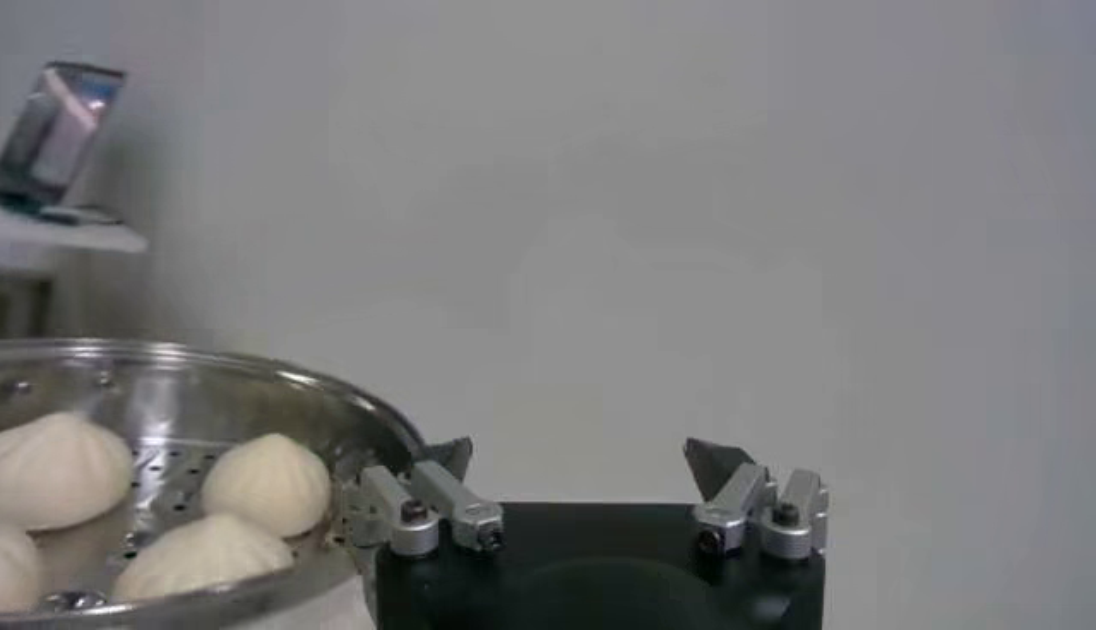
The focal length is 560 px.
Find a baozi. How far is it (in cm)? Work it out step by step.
Pixel: (268, 481)
Endpoints: (215, 464), (329, 501)
Size in the image = sqrt((329 - 215)**2 + (501 - 464)**2) = 120 px
Physical size ~ 7.3 cm
Distance from the camera = focal length * physical size / size in the image = 560 * 7.3 / 120 = 34.1 cm
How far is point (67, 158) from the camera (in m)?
0.953
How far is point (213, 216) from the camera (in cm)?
93.3
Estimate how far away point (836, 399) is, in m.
0.413
